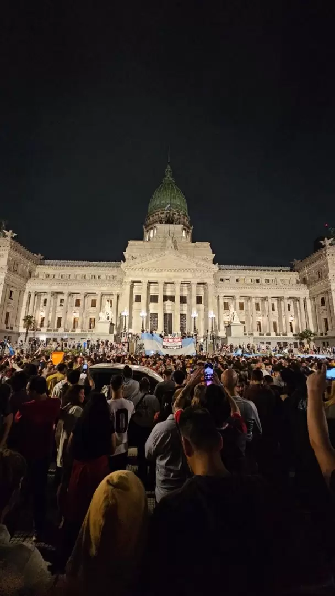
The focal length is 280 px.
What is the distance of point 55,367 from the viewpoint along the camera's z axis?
30.1 feet

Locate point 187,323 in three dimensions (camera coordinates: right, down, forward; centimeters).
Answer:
(365, 465, 5097)

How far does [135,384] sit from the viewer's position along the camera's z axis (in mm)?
6887

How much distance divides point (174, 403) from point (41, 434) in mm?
2271

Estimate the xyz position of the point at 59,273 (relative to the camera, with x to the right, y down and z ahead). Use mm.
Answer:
(-23899, -5412, 62000)

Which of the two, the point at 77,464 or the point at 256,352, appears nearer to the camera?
the point at 77,464

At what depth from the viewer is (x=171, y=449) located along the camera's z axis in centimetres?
365

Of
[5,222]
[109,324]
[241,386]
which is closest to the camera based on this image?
[241,386]

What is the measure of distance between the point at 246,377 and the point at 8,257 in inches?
2187

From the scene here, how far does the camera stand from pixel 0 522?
1.97 m

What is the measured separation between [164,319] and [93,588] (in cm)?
5205

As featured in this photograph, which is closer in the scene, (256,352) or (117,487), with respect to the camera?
(117,487)

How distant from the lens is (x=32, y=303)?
5788cm

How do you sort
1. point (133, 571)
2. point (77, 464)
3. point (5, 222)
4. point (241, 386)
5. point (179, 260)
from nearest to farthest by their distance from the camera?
point (133, 571)
point (77, 464)
point (241, 386)
point (179, 260)
point (5, 222)

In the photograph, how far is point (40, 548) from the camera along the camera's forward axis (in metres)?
3.93

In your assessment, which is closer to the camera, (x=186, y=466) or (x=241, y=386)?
(x=186, y=466)

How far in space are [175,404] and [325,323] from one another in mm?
58295

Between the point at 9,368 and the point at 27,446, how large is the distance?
17.4ft

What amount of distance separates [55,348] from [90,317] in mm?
26820

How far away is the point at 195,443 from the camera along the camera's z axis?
6.31 ft

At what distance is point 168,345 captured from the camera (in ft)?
99.2

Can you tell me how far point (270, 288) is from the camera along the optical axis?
2343 inches

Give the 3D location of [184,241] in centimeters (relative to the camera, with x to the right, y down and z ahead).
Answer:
(376, -1213, 6091)
